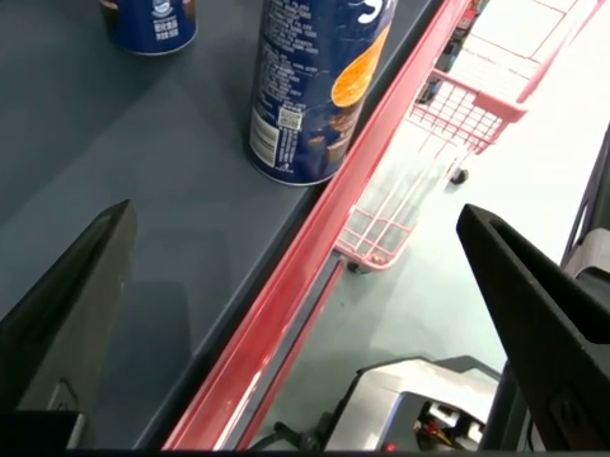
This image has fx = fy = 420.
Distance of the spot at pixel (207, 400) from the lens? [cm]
About 19.2 centimeters.

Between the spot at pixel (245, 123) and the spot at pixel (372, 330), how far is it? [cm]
It's about 104.5 centimeters.

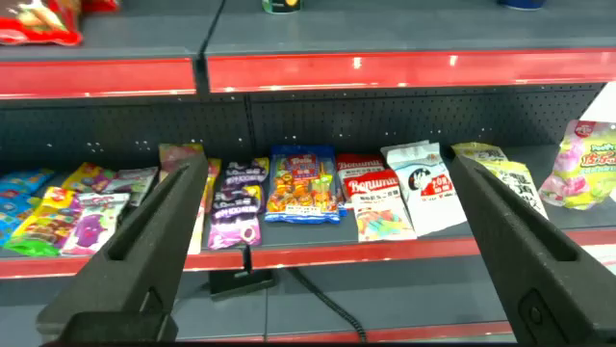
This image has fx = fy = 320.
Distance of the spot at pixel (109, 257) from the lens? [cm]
About 7.9 centimeters.

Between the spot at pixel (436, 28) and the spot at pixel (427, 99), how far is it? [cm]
It's about 36.1 centimeters.

